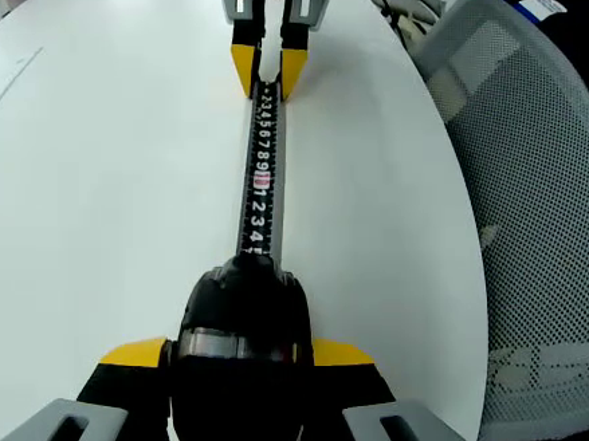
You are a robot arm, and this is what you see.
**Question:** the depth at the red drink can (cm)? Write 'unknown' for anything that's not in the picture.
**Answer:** unknown

